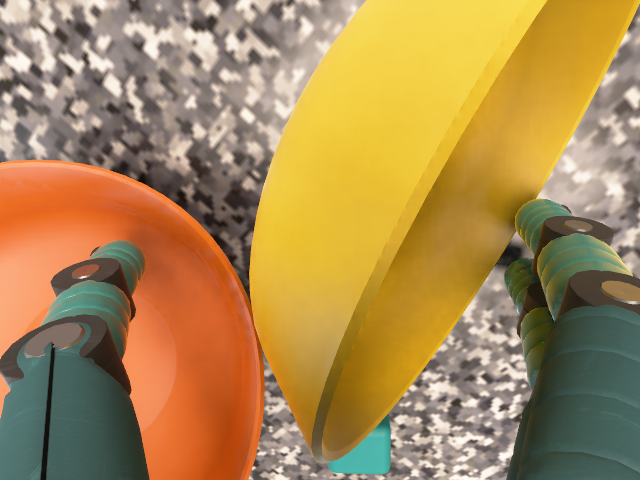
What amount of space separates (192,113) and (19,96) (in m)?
0.07

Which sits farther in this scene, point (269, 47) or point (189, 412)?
point (189, 412)

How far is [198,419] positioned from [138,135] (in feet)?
0.38

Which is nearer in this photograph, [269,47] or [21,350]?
[21,350]

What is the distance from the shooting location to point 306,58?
12.0cm

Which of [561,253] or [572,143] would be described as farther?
[572,143]

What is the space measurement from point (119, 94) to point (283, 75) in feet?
0.20

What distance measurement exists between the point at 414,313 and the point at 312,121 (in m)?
0.10

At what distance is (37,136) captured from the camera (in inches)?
5.42

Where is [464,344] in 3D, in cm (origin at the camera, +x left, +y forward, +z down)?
(-6.5, 15.6, 4.7)

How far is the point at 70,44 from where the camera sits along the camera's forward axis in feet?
0.41

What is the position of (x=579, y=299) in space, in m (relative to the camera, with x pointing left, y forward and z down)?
(-0.050, 0.067, 0.011)

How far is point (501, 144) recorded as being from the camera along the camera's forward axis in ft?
0.39

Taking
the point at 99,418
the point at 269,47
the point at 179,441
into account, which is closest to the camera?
the point at 99,418

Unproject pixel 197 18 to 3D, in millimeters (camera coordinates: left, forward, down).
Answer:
(42, 118, -75)

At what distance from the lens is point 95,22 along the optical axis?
0.398 feet

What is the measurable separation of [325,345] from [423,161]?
2.2cm

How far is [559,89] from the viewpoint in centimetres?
10.1

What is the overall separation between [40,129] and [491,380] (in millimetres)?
220

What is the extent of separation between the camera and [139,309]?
0.499 feet

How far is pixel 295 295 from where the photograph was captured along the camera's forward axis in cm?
4.3

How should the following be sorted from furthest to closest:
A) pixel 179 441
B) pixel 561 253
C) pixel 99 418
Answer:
1. pixel 179 441
2. pixel 561 253
3. pixel 99 418

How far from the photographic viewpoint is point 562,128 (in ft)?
0.36
